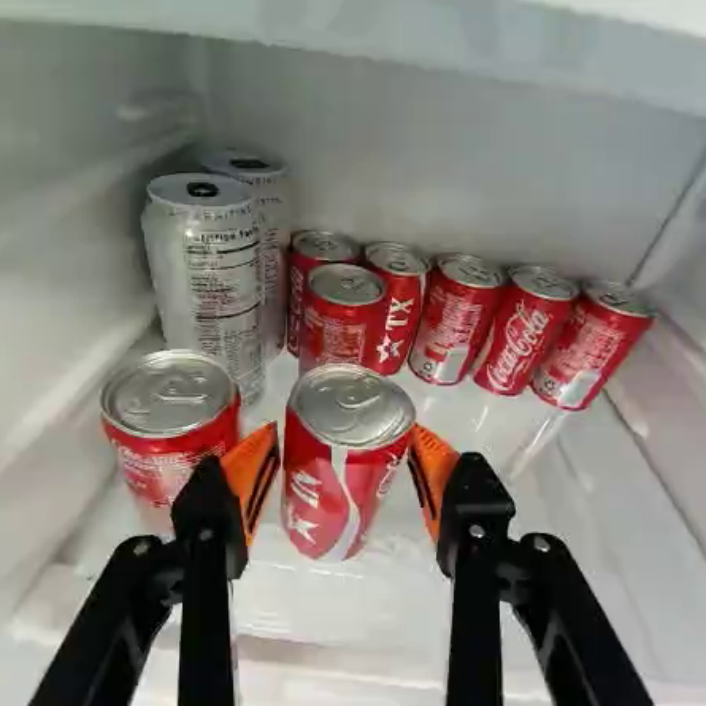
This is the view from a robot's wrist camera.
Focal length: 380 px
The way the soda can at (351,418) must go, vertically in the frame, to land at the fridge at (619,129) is up.
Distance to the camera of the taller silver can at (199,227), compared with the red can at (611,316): closer.
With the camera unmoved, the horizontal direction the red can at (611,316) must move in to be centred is left.
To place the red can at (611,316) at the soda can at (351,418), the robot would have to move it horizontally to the left in the image.
